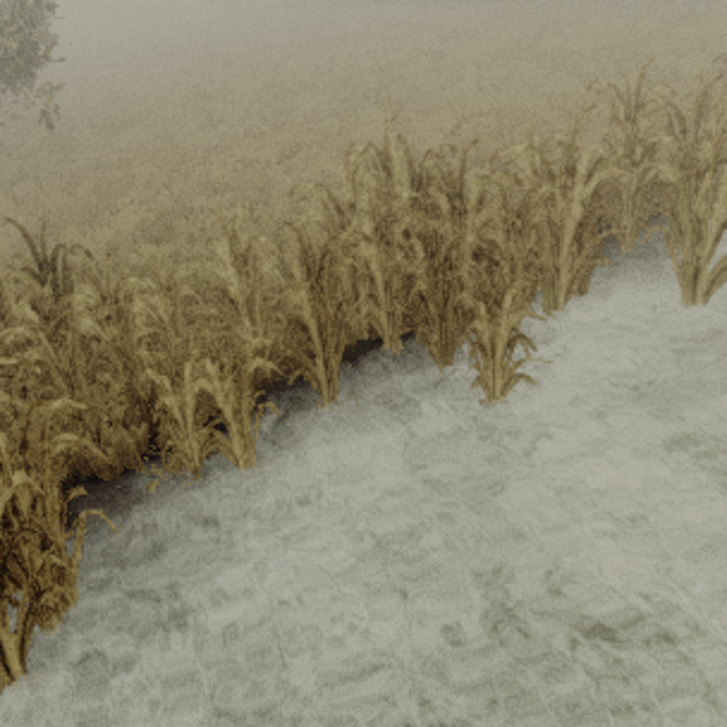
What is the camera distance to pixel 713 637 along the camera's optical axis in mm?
4899

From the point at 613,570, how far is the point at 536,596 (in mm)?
536

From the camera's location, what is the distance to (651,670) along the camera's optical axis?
475cm

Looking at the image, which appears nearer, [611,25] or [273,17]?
[611,25]

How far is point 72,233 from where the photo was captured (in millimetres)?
10643

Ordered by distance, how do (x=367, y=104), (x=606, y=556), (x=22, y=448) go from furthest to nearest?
(x=367, y=104)
(x=606, y=556)
(x=22, y=448)

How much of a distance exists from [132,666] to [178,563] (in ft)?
2.69

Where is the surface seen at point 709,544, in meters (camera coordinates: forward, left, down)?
(5.45, -2.14, 1.10)

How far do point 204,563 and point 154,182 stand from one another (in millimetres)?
9638

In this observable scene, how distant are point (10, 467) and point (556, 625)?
3.38m

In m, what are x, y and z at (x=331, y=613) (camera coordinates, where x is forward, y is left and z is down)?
(5.13, 0.25, 1.55)

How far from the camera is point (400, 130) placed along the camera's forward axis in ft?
43.5

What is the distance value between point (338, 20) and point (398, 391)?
97.6ft

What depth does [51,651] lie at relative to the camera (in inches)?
194

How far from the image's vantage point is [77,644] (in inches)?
196

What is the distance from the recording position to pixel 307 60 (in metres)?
24.1

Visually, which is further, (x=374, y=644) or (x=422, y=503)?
(x=422, y=503)

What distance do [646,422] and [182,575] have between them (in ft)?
12.3

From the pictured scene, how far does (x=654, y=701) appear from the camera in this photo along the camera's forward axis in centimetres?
459

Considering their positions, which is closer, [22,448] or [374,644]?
[22,448]

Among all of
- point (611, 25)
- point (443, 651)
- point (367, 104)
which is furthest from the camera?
point (611, 25)

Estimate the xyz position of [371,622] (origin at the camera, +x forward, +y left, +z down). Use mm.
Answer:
(5088, -4, 1584)

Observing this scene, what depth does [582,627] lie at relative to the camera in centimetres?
500
